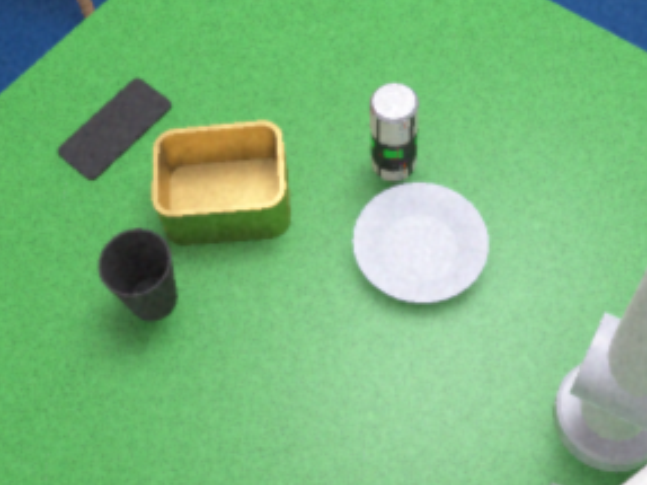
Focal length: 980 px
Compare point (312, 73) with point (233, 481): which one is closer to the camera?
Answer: Point (312, 73) and point (233, 481) differ in depth, and the closer of them is point (233, 481).
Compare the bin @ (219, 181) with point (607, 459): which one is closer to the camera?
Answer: The bin @ (219, 181) and point (607, 459) differ in depth, and the closer of them is point (607, 459).
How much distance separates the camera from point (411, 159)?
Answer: From the viewpoint of this photo, point (411, 159) is 1149 millimetres away.
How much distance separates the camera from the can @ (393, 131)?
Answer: The depth of the can @ (393, 131) is 1081 millimetres.
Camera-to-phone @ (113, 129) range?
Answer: The phone @ (113, 129) is at a depth of 1230 millimetres.
